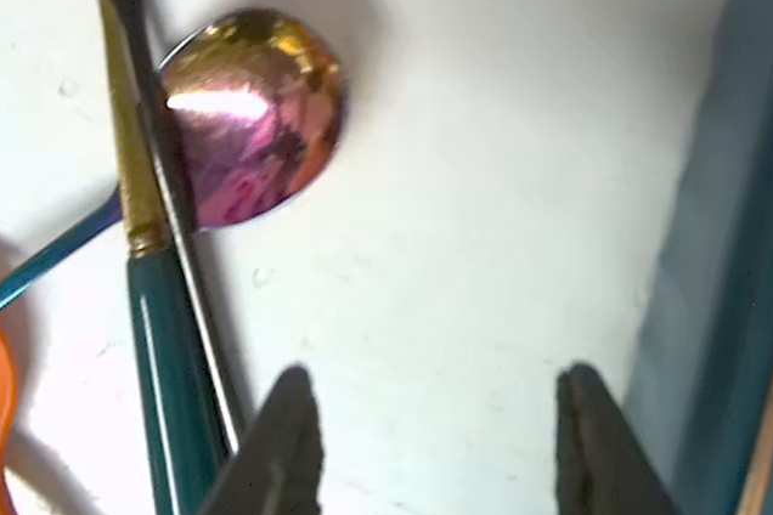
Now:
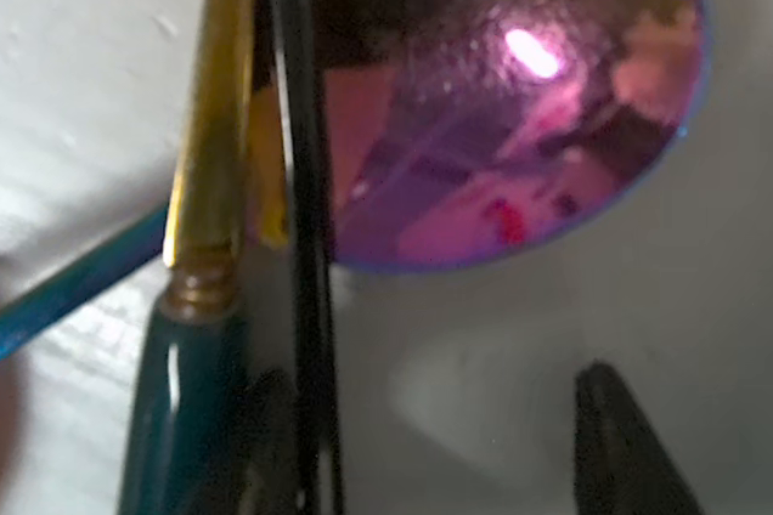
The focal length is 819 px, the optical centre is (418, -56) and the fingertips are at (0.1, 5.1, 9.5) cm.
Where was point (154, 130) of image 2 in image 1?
[85, 168]
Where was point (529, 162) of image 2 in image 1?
[254, 161]
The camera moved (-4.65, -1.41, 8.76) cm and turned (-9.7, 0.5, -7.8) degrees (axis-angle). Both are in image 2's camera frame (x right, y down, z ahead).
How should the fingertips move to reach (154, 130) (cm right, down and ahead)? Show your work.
In image 1: (85, 168)
Lens distortion: small, but non-square pixels can throw off triangulation
Estimated depth ≈ 8.7 cm
Right of the camera = (x - centre x) * depth / focal length = (154 - 418) * 8.7 / 819 = -2.8 cm
Down from the camera = (y - centre y) * depth / focal length = (130 - (-56)) * 8.7 / 819 = 2.0 cm
From the fingertips = (right, down, depth) - fingertips = (-2.8, 2.0, 8.7) - (0.1, 5.1, 9.5) = (-2.9, -3.1, -0.8) cm
Would closing now pinch that exact spot? no
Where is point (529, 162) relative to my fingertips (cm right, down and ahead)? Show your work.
In image 1: (254, 161)
Lens distortion: small
With the camera's turn undone = (254, 161) rotated by (9.7, -0.5, 7.8) degrees = (233, -5)
Disparity in x = 233 - 529 = -296 px
Pixels from centre = 233 - 418 = -185 px
Depth = (focal length * move right - pixels from centre * move ahead) / disparity = (819 * (-4.65) - (-185) * 8.76) / (-296) = (-3808.35 - (-1620.6)) / (-296) = -2187.75 / (-296) = 7.4 cm
Right of the camera ≈ 1.0 cm
Down from the camera ≈ 1.8 cm
From the fingertips = (right, down, depth) - fingertips = (1.0, 1.8, 7.4) - (0.1, 5.1, 9.5) = (0.9, -3.3, -2.1) cm
Would closing now pinch that exact spot? no
